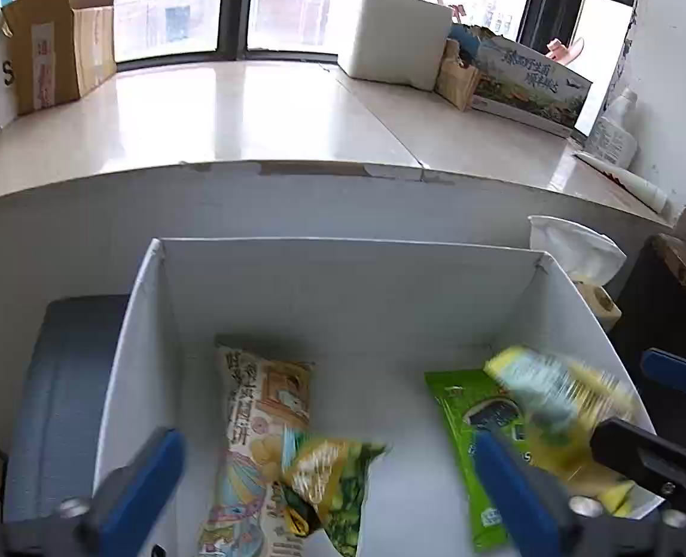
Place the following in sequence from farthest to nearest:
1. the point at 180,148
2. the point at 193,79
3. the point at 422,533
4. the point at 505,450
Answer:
the point at 193,79 → the point at 180,148 → the point at 422,533 → the point at 505,450

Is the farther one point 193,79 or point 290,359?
point 193,79

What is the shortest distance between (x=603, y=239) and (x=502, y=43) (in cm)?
43.0

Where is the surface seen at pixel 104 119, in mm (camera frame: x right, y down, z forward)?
(-278, -201, 341)

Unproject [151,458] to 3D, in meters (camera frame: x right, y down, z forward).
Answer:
(-0.053, 0.048, 0.082)

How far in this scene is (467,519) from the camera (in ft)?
0.68

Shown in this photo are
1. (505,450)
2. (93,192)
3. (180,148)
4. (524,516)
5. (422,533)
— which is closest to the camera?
(524,516)

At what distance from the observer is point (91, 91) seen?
17.88 inches

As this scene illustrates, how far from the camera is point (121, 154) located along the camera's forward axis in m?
0.27

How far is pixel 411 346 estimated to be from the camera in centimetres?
30.6

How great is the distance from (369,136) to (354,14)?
0.37m

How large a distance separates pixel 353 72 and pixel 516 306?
0.50 m

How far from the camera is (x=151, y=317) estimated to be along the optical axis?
7.53 inches

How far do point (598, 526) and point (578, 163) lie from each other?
64.0 cm

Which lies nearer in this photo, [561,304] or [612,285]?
[561,304]

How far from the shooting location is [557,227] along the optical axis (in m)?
0.28

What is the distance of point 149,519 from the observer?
71mm

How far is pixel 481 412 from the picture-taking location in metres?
0.27

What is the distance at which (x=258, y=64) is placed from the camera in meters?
0.62

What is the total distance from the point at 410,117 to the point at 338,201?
0.21 m

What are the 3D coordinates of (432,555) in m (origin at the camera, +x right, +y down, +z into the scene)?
(0.062, 0.181, 0.187)

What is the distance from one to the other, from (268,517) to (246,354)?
112mm

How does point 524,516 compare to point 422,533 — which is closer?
point 524,516
